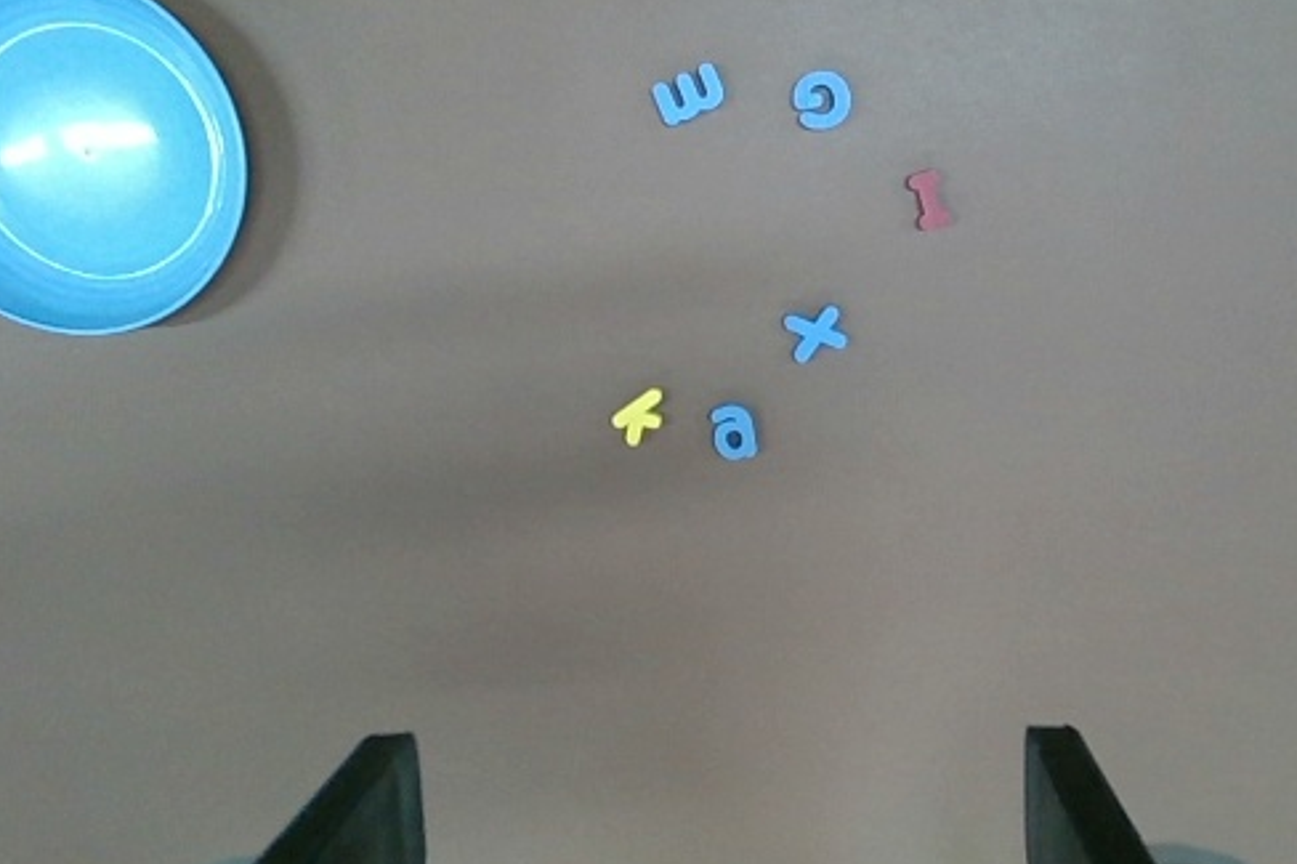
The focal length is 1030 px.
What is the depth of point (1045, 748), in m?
0.141
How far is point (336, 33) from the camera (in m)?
0.560
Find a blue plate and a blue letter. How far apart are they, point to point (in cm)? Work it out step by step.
Blue plate: at (91, 174), depth ≈ 57.1 cm
Blue letter: at (700, 94), depth ≈ 56.8 cm
Gap in the image plane ≈ 34.5 cm
Depth gap = 57.1 - 56.8 = 0.3 cm
Distance = √(gap in the image plane² + depth gap²) = √(34.5² + 0.3²) = 34.5 cm
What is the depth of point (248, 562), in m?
0.629
